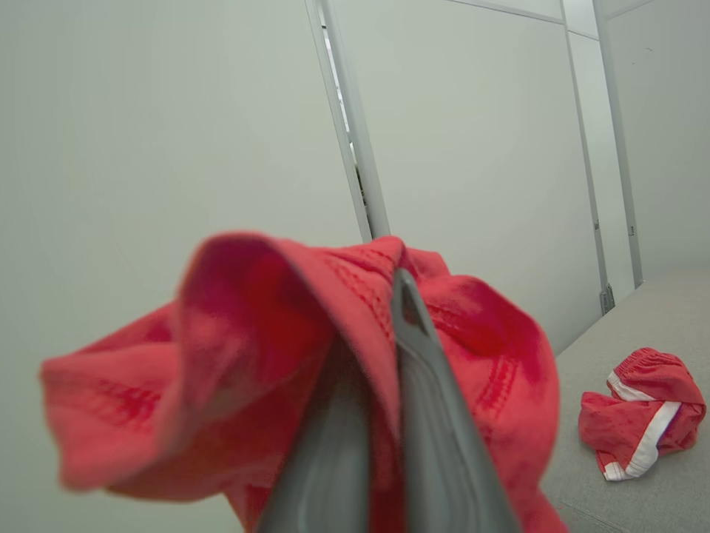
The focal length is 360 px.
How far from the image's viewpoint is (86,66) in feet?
1.652

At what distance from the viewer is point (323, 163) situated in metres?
0.705

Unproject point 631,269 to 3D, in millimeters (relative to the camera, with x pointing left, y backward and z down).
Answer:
(-966, -1159, 13)

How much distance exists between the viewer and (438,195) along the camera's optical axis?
2.786 feet

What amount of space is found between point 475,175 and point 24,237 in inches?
34.16

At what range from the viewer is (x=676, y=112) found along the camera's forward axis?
932 mm

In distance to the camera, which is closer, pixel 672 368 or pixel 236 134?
pixel 672 368

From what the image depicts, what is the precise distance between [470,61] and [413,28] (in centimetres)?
19.0

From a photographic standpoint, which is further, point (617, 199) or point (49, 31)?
point (617, 199)

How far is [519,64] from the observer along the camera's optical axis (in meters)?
0.984

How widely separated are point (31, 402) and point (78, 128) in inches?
14.10

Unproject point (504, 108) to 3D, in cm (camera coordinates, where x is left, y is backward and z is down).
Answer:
(-41.8, -95.8, -44.4)

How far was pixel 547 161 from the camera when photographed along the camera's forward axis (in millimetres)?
1078

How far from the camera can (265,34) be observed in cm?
63.3

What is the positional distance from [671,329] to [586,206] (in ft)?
2.138

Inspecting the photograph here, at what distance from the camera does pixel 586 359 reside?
2.269 feet

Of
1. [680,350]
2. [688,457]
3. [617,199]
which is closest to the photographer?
[688,457]

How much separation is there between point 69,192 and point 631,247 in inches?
58.06

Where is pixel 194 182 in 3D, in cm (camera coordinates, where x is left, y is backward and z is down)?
(24.7, -58.3, -13.1)

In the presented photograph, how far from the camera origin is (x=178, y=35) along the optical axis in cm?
56.3

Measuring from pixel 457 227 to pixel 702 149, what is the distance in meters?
0.788

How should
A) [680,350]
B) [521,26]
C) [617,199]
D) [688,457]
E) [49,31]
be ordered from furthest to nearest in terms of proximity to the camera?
[617,199] → [521,26] → [680,350] → [49,31] → [688,457]

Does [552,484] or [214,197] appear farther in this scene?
[214,197]
